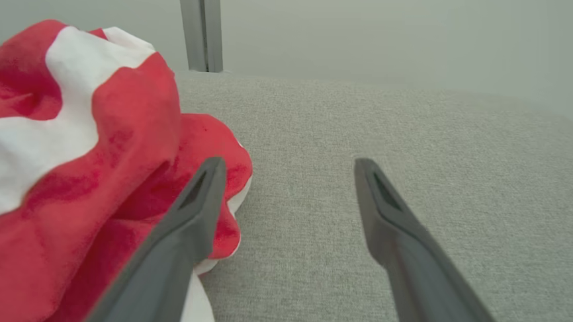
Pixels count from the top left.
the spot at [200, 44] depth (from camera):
67.1 cm
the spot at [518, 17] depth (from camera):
63.3 cm
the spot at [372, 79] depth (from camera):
71.8 cm
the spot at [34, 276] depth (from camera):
11.8 cm
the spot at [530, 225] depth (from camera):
23.4 cm
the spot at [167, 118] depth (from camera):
14.8 cm
